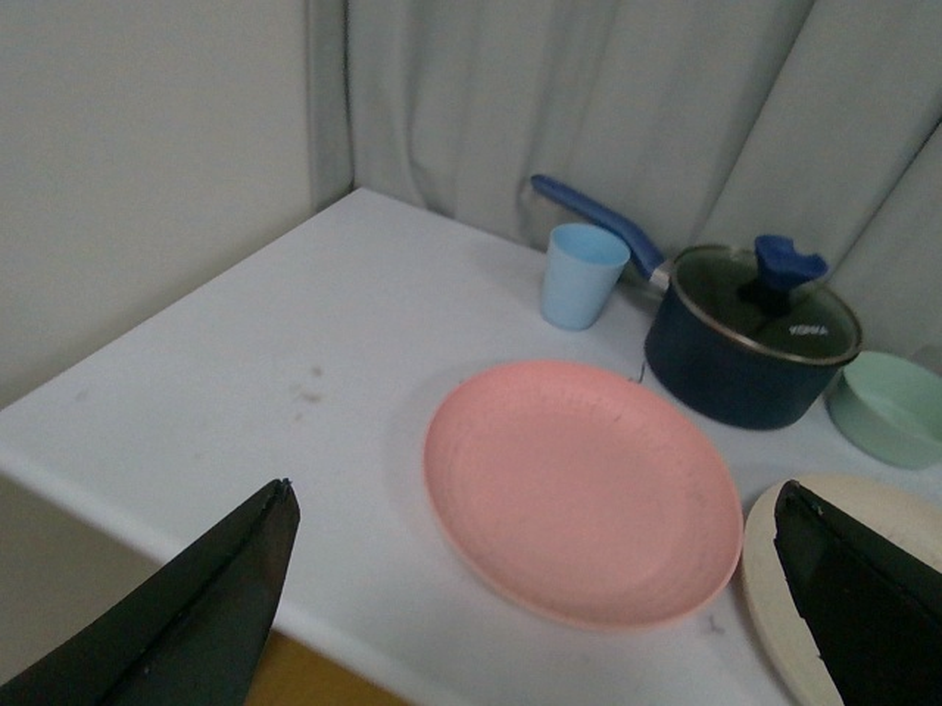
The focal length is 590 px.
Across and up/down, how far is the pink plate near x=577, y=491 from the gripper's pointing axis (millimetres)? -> Shift 69 mm to the right and 225 mm down.
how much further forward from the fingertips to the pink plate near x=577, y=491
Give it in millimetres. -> I'd say 244 mm.
